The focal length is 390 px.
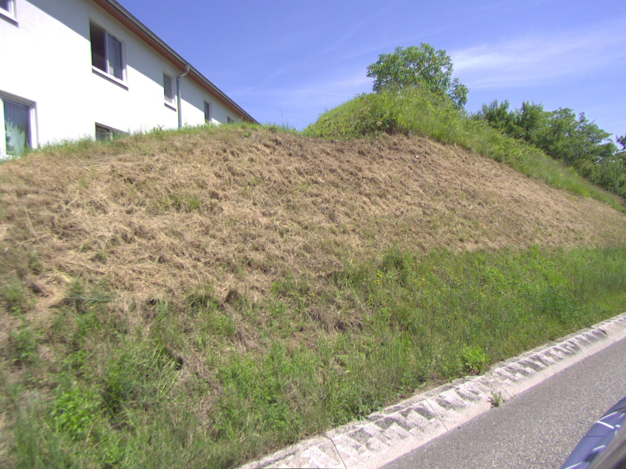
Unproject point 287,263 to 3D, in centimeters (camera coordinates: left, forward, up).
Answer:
(29, 437, -31)

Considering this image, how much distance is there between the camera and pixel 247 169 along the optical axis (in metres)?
5.71

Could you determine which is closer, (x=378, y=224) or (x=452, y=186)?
(x=378, y=224)

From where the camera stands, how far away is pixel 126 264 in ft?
11.4

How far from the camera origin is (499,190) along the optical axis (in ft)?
35.2

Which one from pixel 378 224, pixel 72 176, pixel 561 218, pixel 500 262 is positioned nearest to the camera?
pixel 72 176

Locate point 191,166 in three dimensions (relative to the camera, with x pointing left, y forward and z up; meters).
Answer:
(1.65, 5.20, 0.89)

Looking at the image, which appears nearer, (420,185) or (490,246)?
(490,246)

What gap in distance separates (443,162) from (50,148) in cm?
857

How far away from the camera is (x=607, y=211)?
20562 millimetres

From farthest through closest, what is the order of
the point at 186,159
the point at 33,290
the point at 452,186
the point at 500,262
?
the point at 452,186, the point at 500,262, the point at 186,159, the point at 33,290

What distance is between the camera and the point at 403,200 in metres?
7.22

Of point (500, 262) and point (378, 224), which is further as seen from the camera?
point (500, 262)

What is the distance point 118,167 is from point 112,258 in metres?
1.57

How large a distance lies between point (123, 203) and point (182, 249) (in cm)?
90

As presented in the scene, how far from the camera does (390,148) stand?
914cm

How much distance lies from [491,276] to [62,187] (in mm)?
6013

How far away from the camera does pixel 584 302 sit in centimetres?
653

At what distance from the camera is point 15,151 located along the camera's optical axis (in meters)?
4.61

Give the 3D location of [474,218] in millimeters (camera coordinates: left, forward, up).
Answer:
(-3309, 8102, 321)

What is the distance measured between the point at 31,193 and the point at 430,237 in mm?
5455

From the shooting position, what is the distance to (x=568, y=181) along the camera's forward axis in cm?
2039

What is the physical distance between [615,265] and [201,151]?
10.7 meters
